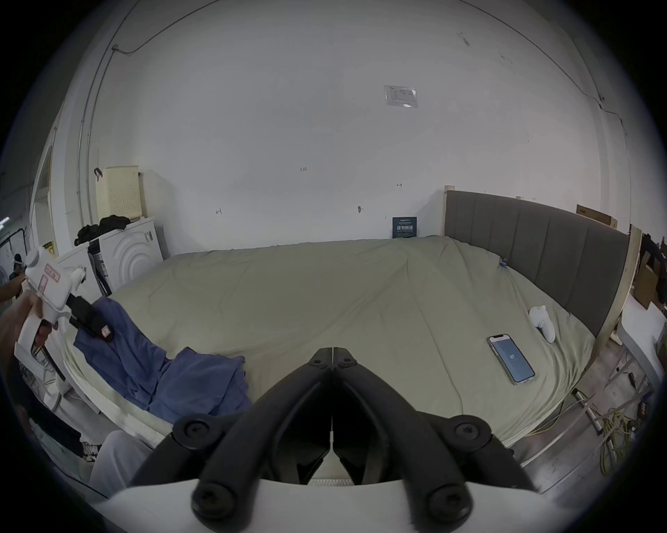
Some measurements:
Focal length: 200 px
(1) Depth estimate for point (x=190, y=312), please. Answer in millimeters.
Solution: I'd say 520 mm.
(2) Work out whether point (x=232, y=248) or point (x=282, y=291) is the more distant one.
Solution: Point (x=232, y=248) is more distant.
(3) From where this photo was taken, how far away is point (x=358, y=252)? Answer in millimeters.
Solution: 932 mm or so.
